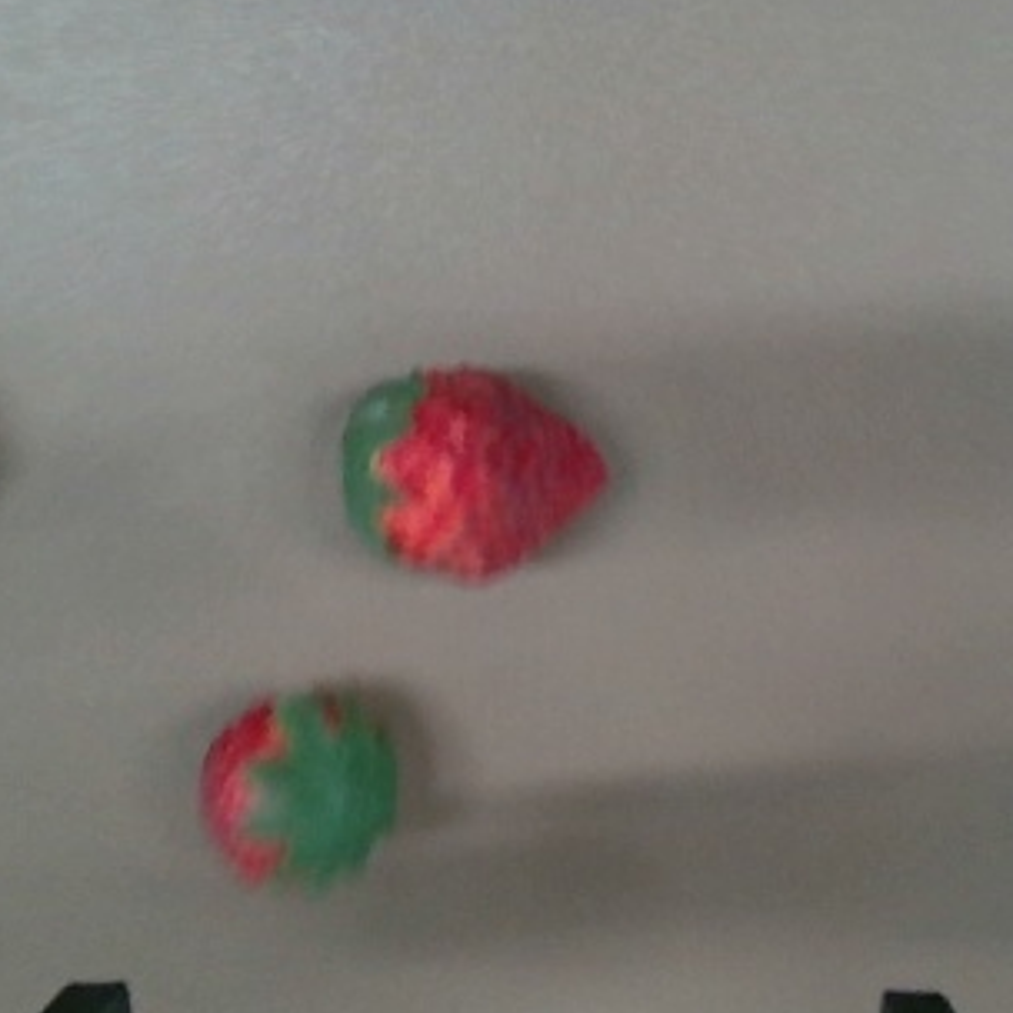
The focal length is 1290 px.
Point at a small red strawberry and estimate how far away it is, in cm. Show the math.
Position in the image: (304, 771)
Endpoints: (201, 791), (394, 791)
Apparent size = 394 - 201 = 193 px
Physical size: about 3.0 cm
Distance = focal length * physical size / apparent size = 1290 * 3.0 / 193 = 20.1 cm
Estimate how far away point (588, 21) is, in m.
0.20
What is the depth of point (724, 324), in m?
0.21
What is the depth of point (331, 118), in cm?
19.9
